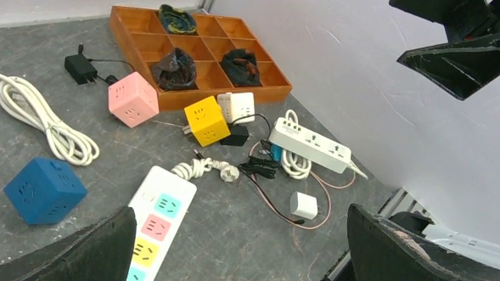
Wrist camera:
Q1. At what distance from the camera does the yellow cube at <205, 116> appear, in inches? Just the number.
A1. 25.3

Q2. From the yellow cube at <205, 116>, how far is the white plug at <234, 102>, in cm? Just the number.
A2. 8.7

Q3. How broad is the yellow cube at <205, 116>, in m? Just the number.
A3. 0.062

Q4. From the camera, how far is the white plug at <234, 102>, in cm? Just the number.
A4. 70.5

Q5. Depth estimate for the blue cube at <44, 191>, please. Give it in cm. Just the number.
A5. 43.4

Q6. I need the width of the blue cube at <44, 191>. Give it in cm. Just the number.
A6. 8.4

